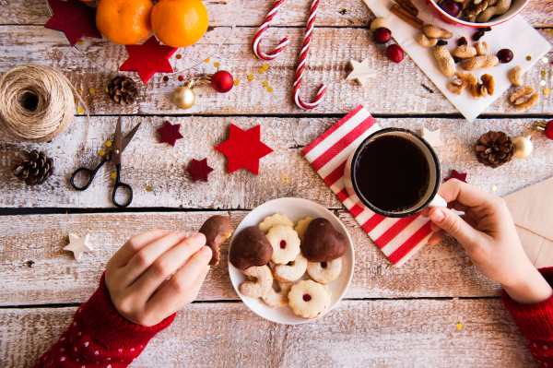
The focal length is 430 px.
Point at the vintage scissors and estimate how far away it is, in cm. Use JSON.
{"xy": [115, 160], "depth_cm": 45.9}
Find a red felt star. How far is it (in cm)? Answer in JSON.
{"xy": [244, 148], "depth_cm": 47.3}
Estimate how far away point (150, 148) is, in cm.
47.6
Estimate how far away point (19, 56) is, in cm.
47.4
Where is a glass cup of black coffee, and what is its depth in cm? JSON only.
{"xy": [395, 173], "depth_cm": 42.2}
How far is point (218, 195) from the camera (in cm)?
47.7
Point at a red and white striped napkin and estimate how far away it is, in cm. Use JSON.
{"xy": [370, 221], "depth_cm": 47.5}
